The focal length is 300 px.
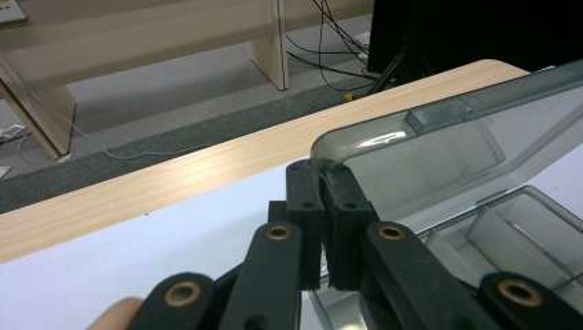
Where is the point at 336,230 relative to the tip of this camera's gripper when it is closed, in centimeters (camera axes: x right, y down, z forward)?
(0.2, 1.1, -3.2)

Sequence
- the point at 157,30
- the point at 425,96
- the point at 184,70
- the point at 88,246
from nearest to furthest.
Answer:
1. the point at 88,246
2. the point at 425,96
3. the point at 157,30
4. the point at 184,70

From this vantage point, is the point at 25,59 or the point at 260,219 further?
the point at 25,59

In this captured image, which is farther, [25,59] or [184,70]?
[184,70]

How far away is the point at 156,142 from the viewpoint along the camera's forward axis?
1.498m

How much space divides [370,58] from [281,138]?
4.132 feet

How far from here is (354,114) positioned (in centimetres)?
43.0

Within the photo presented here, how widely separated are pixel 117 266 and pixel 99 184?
0.148 meters

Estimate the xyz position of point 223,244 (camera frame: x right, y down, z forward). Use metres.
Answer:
(-0.059, 0.070, 0.264)

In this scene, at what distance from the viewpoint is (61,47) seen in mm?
1221

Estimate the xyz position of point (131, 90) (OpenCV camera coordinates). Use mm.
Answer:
(-1034, -488, 1931)

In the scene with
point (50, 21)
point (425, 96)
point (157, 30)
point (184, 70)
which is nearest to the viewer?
point (425, 96)

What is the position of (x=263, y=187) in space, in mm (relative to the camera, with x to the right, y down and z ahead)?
(-28, 24, 310)

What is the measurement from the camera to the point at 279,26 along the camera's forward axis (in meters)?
1.533

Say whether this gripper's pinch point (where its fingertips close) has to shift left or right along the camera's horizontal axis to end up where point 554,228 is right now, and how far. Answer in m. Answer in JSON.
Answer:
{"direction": "right", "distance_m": 0.185}

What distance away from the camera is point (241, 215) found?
286 mm

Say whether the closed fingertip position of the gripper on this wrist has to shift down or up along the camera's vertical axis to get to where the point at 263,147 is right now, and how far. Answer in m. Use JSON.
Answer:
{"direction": "up", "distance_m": 0.029}

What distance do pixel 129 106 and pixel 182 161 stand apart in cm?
165.5

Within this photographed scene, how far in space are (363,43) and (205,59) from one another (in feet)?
3.824

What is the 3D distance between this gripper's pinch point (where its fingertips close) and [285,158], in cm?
26.0

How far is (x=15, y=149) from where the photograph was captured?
1524 mm

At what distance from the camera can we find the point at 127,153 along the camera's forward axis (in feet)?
4.754

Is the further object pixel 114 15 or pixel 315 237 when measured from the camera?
pixel 114 15

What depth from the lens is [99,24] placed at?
1226mm

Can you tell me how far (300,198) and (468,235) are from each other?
0.218 m

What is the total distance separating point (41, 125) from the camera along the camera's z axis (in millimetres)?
1346

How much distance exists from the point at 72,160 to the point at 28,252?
139.1 centimetres
